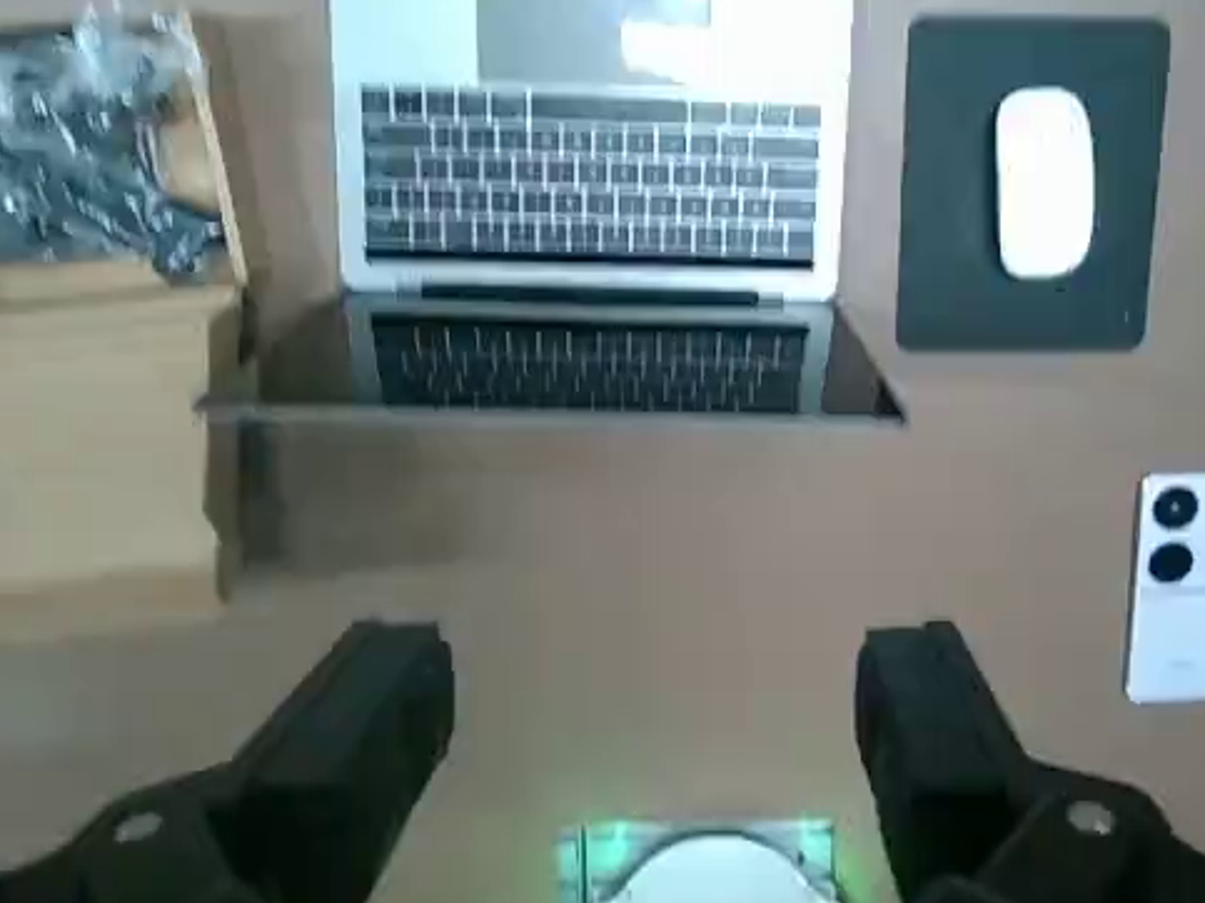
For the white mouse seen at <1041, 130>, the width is 5.9cm.
